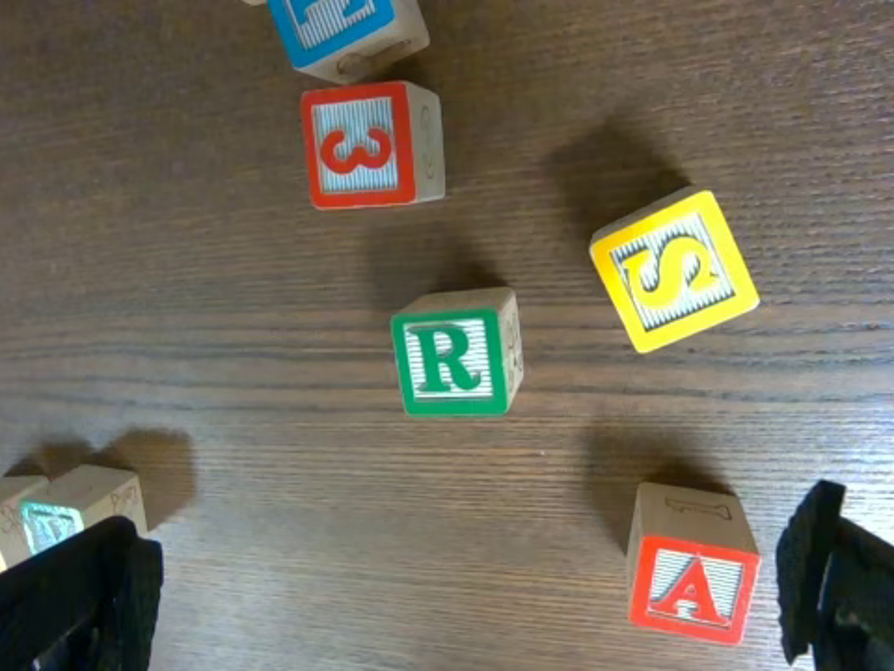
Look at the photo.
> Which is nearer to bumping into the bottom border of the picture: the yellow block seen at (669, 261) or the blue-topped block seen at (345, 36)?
The yellow block
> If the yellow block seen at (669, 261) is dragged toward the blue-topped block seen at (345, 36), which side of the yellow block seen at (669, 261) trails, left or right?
Right
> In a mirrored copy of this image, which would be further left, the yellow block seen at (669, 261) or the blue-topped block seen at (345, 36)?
The yellow block
